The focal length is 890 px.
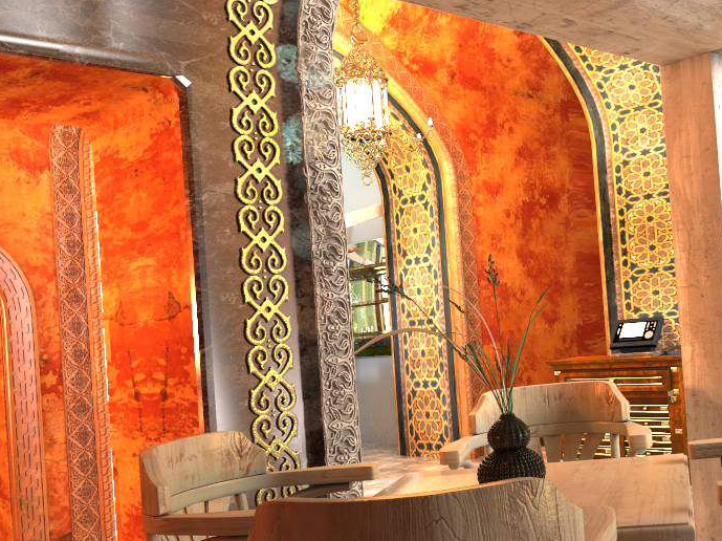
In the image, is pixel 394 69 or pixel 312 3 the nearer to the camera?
pixel 312 3

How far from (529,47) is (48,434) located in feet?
21.3

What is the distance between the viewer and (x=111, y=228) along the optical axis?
5.20 m

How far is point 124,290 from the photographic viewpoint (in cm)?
509

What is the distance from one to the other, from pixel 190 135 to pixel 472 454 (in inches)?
232

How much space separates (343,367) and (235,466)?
1.64 metres

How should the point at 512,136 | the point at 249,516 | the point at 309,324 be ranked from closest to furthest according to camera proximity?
the point at 249,516 < the point at 309,324 < the point at 512,136

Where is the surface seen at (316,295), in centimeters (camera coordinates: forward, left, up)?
(467, 21, -13)

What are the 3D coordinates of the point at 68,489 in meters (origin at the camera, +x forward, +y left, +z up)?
(7.23, 2.08, -1.63)

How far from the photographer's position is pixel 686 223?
352 centimetres

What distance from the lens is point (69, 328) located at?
733 centimetres

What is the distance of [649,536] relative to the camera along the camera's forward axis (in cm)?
197

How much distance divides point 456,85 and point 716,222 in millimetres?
6707

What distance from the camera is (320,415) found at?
4735 mm

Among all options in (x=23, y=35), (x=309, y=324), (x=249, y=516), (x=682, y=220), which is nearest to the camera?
(x=249, y=516)

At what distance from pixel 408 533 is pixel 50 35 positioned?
330 cm

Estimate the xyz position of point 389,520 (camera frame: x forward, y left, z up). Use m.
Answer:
(1.54, -0.06, -0.43)

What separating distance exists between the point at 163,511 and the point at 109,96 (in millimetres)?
2732

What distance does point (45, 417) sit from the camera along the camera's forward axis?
283 inches

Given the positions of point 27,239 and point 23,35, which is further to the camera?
point 27,239

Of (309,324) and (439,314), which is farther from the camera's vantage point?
(439,314)

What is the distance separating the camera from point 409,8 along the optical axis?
931cm

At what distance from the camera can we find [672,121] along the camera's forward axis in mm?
3579
